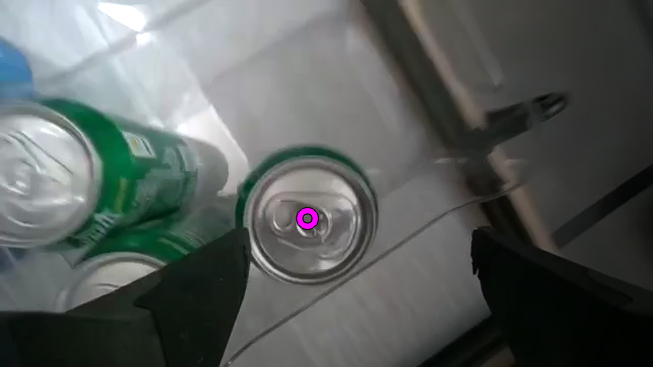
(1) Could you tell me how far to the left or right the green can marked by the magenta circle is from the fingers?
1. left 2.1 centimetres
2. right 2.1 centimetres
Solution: 1.
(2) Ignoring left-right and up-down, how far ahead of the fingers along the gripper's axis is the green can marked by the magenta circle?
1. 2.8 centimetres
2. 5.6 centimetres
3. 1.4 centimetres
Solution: 1.
